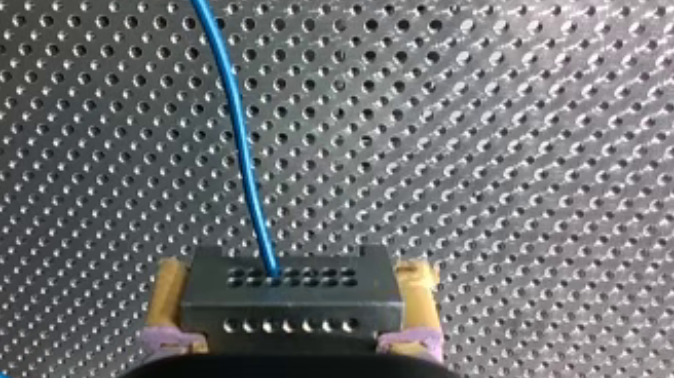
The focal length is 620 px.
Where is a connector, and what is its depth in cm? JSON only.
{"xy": [290, 311], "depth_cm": 11.2}
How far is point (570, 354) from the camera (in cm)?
49.4
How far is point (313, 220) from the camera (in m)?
0.469
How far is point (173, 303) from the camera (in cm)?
11.9
